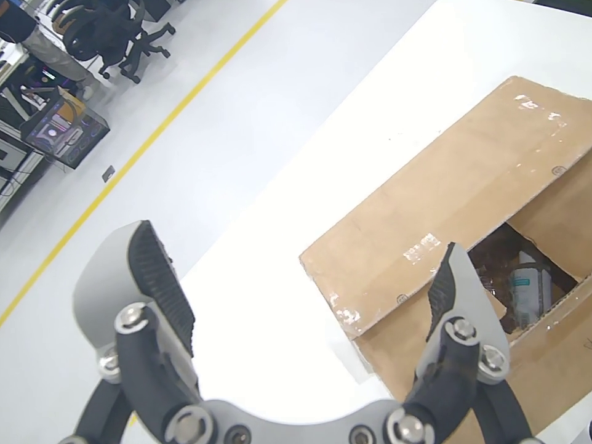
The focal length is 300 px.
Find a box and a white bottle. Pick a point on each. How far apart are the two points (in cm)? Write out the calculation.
Box: at (538, 161), depth ≈ 25.4 cm
White bottle: at (532, 294), depth ≈ 32.8 cm
Gap across the image ≈ 14.5 cm
Depth gap = 32.8 - 25.4 = 7.4 cm
Straight-line distance = √(gap across the image² + depth gap²) = √(14.5² + 7.4²) = 16.3 cm
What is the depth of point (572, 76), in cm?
43.6
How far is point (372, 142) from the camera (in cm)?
54.1
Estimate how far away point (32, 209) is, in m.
2.380
